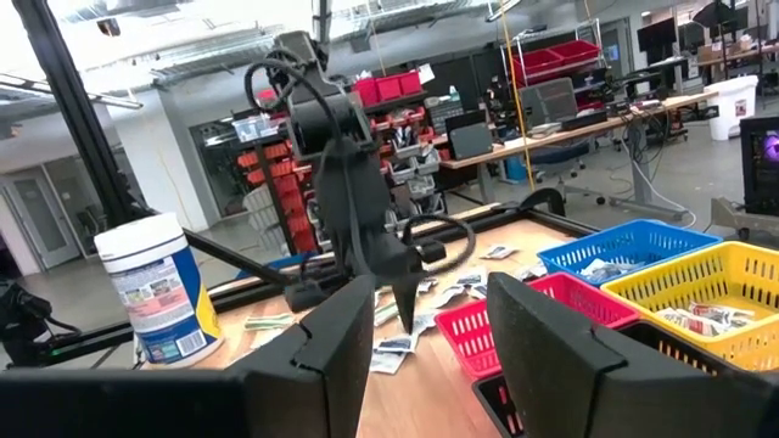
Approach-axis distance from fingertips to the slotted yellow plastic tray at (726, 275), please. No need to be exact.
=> 25 cm forward.
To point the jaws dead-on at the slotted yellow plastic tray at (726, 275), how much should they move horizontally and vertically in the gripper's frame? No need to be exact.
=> Move 32 cm to the right and 13 cm down.
